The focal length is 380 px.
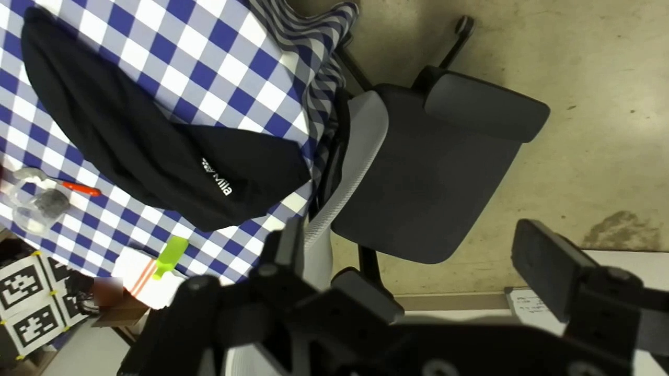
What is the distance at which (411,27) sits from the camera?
1.237 meters

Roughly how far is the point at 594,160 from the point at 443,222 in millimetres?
741

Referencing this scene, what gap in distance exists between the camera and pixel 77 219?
3.159 ft

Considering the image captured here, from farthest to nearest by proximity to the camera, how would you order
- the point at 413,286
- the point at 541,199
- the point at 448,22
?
the point at 413,286, the point at 541,199, the point at 448,22

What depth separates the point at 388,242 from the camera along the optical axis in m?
1.098

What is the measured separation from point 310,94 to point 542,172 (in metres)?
1.048

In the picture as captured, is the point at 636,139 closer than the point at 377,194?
No

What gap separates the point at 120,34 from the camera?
0.680 m

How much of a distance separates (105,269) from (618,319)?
3.967 feet

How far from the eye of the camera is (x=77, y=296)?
1.890 metres

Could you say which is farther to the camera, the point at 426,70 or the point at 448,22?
the point at 448,22

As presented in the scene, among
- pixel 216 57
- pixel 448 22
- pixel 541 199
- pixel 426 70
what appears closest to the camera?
pixel 216 57

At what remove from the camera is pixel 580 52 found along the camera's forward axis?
1196 millimetres

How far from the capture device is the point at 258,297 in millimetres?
109

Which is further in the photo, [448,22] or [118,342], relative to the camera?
[118,342]

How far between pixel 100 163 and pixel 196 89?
0.821ft

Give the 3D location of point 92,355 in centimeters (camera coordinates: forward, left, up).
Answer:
(206.2, 130.0, -90.3)

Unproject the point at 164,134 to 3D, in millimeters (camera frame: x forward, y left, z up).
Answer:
(730, 324, 102)

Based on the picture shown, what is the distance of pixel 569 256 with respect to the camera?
0.129m

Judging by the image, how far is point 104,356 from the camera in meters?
2.039

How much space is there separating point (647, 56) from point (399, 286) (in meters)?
1.334

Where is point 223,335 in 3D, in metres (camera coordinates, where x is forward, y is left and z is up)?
(0.108, 0.032, -0.042)

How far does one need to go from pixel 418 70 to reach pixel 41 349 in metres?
2.349
